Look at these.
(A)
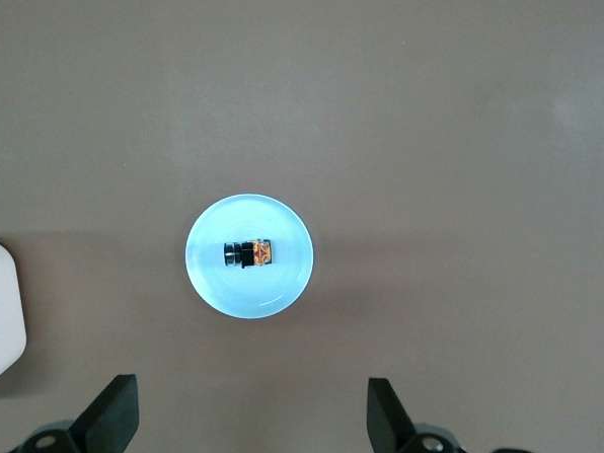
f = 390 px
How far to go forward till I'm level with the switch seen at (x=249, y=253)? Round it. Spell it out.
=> thirty-nine centimetres
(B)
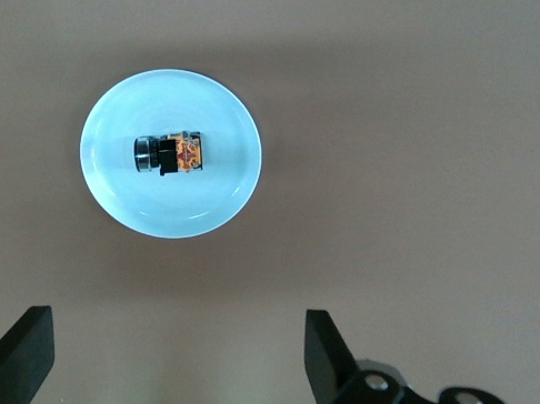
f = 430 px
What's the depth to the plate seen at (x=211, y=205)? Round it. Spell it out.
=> forty-seven centimetres
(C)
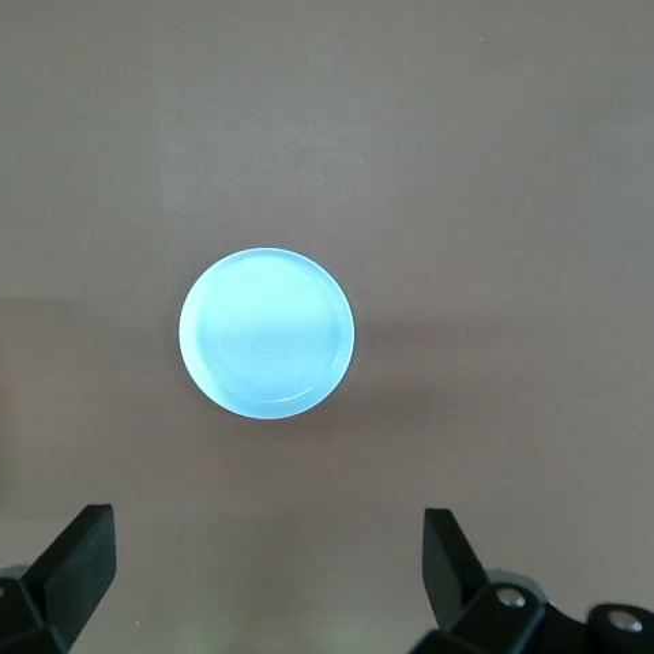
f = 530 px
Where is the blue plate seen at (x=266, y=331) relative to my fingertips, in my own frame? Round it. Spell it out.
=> left: three centimetres, then up: one centimetre, then forward: forty-one centimetres
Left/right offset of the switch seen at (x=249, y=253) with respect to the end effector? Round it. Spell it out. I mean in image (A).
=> left: three centimetres
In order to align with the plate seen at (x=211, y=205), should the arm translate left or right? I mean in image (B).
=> right
